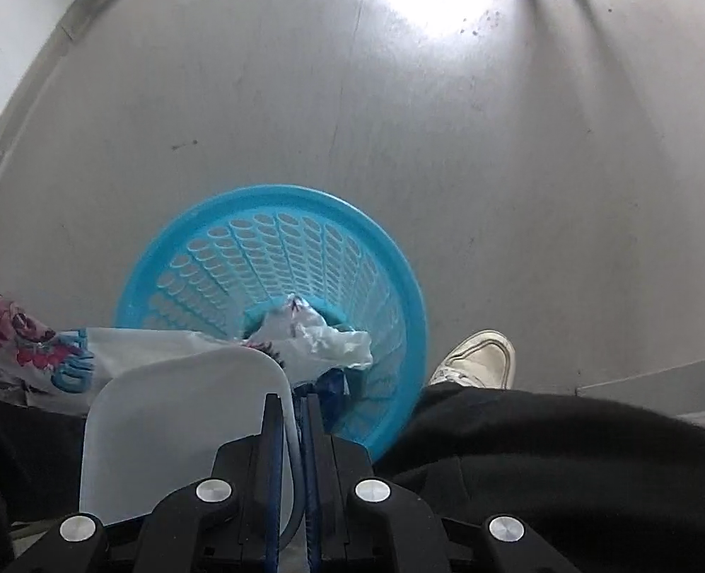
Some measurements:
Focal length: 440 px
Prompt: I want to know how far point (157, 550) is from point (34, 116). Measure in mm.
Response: 1034 mm

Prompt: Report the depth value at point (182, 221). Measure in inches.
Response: Roughly 14.5 in.

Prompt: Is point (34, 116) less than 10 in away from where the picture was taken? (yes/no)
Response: No.

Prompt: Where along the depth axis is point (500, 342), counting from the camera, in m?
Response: 0.550 m from the camera.

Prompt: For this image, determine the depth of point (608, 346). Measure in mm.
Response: Roughly 581 mm.

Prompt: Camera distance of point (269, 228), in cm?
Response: Estimated at 41.8 cm.

